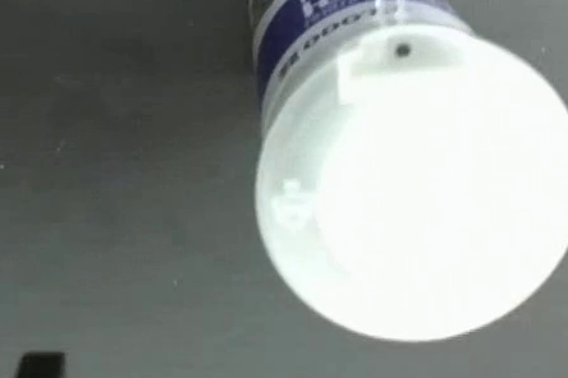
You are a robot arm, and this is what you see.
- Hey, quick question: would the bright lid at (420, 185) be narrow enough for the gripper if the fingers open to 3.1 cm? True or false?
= False.
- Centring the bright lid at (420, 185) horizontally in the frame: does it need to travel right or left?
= left
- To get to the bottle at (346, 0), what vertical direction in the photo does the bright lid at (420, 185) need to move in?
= up
